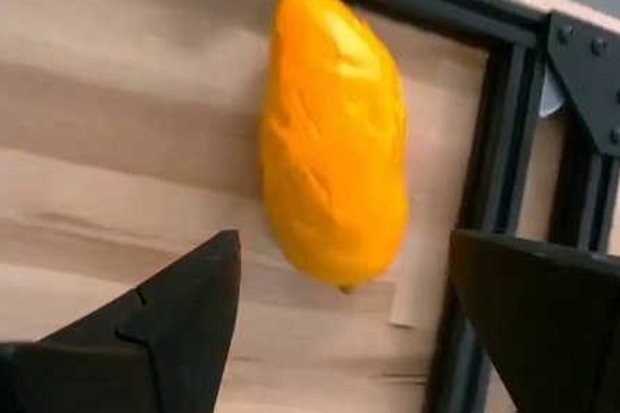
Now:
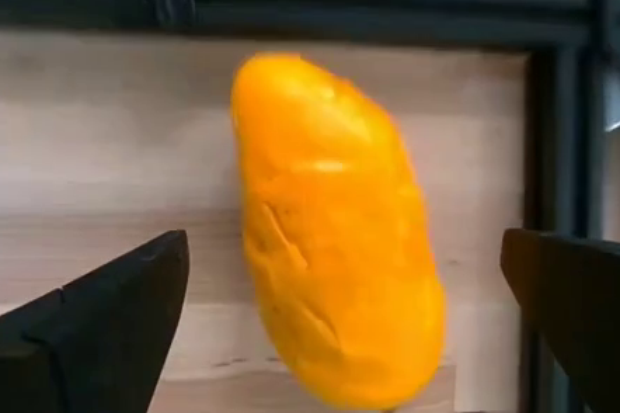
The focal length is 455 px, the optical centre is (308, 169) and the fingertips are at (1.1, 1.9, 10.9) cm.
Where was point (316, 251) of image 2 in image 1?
[329, 130]
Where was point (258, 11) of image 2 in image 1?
out of view
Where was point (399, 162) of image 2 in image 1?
[395, 85]
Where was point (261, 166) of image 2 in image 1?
[296, 60]
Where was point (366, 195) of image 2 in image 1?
[372, 99]
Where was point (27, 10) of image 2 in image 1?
out of view
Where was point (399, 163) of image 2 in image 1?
[395, 86]
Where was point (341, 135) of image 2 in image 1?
[359, 52]
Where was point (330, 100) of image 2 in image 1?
[354, 27]
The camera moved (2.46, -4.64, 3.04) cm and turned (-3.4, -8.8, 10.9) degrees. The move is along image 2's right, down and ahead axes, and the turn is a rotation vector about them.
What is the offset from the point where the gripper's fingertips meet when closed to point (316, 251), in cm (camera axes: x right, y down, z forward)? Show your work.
In image 1: (329, 130)
Lens distortion: small
Without the rotation = (329, 130) rotated by (3.4, 8.8, -10.9) degrees = (389, 92)
Disparity in y = 92 - 251 = -159 px
Pixels from centre = 92 - 169 = -77 px
Depth = (focal length * move down - pixels from centre * move ahead) / disparity = (455 * (-4.64) - (-77) * 3.04) / (-159) = (-2111.2 - (-234.08)) / (-159) = -1877.12 / (-159) = 11.8 cm
Right of the camera = (x - centre x) * depth / focal length = (316 - 308) * 11.8 / 455 = 0.2 cm
Down from the camera = (y - centre y) * depth / focal length = (251 - 169) * 11.8 / 455 = 2.1 cm
Offset = (right, down, depth) - fingertips = (0.2, 2.1, 11.8) - (1.1, 1.9, 10.9) = (-0.9, 0.2, 0.9) cm
If I closed now, would that point be between the fingertips? maybe
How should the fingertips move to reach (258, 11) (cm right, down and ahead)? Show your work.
In image 1: out of view, so can't triangulate
Depth by eye ≈ 14.8 cm
Right of the camera = (x - centre x) * depth / focal length = (258 - 308) * 14.8 / 455 = -1.6 cm
Down from the camera = (y - centre y) * depth / focal length = (11 - 169) * 14.8 / 455 = -5.1 cm
Offset = (right, down, depth) - fingertips = (-1.6, -5.1, 14.8) - (1.1, 1.9, 10.9) = (-2.7, -7.0, 3.9) cm
If I closed now, would that point be between the fingertips? no
